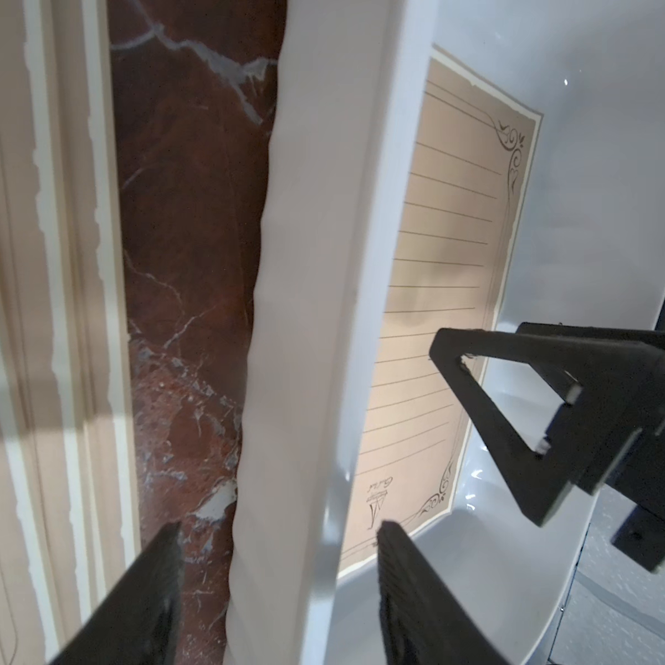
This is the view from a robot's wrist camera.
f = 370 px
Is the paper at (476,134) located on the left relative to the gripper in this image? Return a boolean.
false
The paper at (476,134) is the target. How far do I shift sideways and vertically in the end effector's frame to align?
0.099 m to the right; 0.086 m up
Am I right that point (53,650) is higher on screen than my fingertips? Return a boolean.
false
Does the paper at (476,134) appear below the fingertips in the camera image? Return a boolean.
false
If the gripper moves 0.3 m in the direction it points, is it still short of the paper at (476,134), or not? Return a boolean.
false
